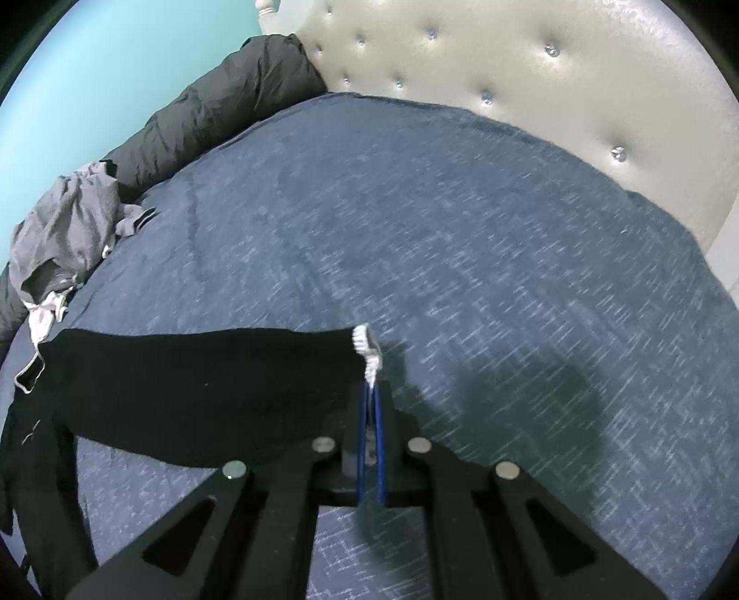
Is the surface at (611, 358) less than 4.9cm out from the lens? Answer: no
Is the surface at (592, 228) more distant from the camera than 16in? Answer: no
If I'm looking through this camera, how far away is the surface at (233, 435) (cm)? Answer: ~15.1cm
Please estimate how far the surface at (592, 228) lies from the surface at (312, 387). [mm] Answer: ~240mm
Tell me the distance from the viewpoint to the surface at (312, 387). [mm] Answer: ~154mm
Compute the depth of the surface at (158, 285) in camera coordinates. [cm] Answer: ~27.9cm
